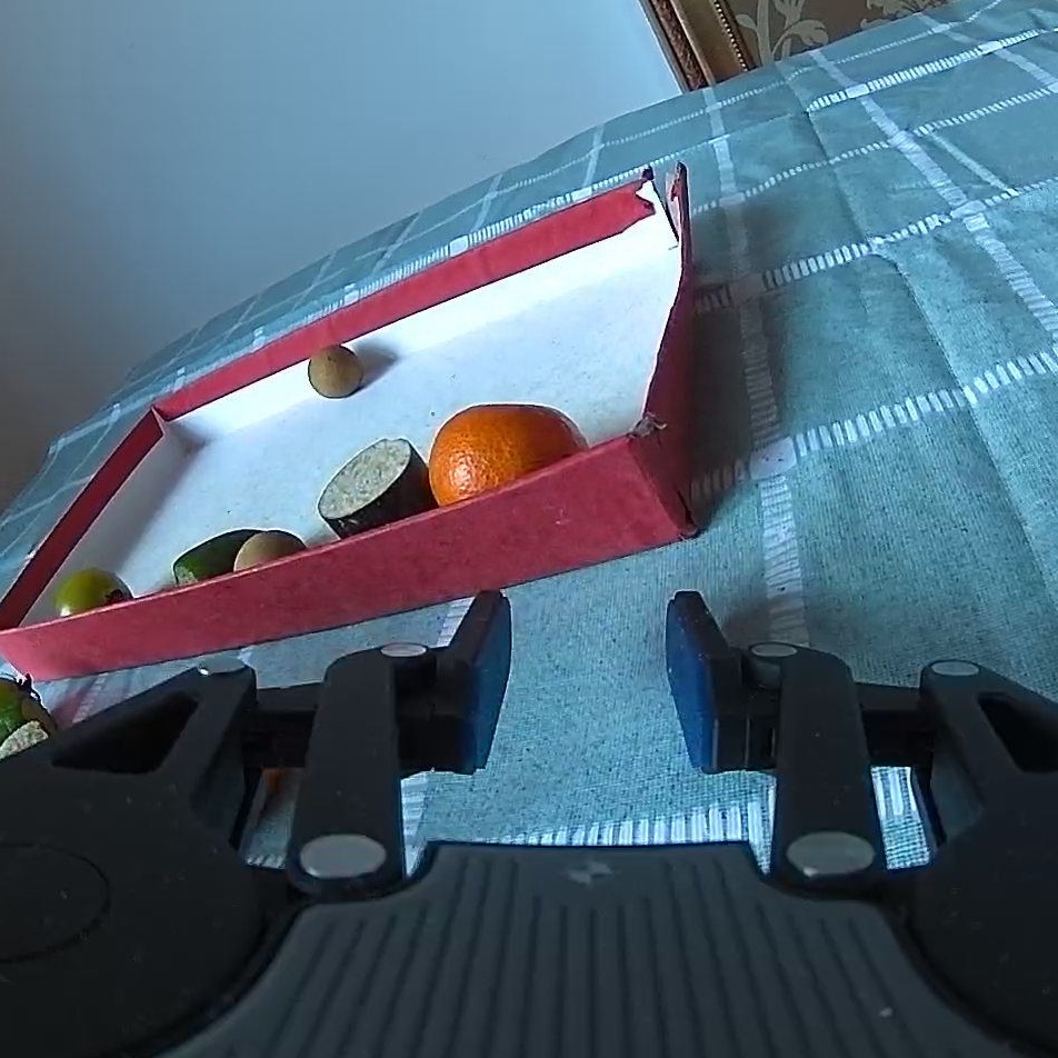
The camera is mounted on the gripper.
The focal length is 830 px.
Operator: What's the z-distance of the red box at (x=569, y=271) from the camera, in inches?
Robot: 14.3 in
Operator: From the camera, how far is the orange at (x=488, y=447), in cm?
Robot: 20.9 cm
